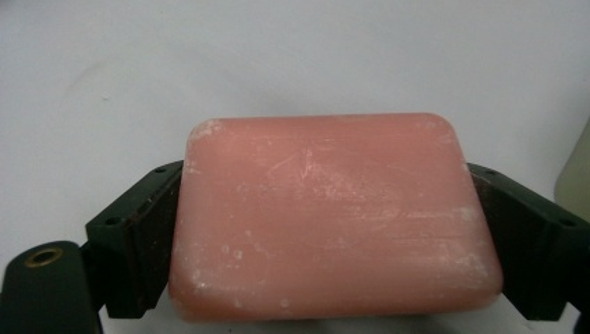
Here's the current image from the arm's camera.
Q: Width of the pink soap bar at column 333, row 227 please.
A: 1.9 in
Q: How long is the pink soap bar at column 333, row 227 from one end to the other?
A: 2.8 in
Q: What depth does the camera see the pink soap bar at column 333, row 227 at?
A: 2.6 in
